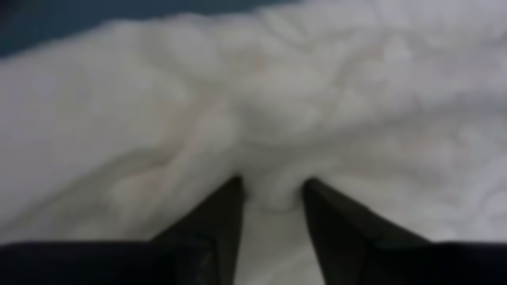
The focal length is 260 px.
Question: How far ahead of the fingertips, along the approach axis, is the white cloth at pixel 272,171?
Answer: 6 millimeters

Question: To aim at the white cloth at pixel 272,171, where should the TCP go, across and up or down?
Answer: 3 millimeters left / 6 millimeters up

